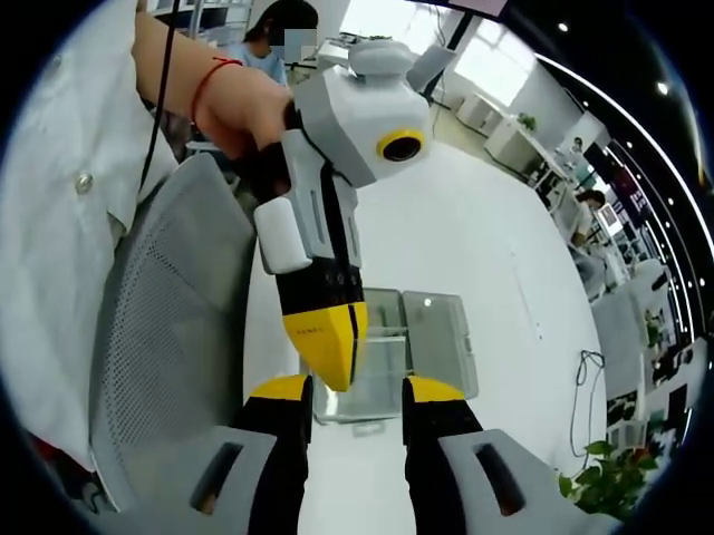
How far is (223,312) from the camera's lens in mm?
265

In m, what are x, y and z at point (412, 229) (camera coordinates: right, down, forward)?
(0.105, -0.084, 0.442)

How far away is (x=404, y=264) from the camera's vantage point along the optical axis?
1.288 feet

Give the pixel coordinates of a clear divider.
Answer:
(383, 373)

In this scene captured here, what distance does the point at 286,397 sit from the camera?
0.083m

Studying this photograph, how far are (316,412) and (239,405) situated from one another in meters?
0.118

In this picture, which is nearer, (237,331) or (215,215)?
(215,215)

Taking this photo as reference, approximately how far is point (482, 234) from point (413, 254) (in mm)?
246

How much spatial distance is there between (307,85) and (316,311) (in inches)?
4.74

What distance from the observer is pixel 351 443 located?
0.235m

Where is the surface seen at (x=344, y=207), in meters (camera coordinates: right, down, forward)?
(-0.009, -0.041, 0.147)

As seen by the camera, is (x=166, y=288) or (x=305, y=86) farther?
(x=166, y=288)

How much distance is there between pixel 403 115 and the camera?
0.317 feet

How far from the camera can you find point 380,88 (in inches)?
3.58

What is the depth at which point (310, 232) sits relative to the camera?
9.9 cm

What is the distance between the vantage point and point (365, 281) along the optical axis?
35.3 centimetres

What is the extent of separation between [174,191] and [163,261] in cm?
7.1

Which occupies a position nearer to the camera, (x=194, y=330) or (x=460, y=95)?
(x=194, y=330)
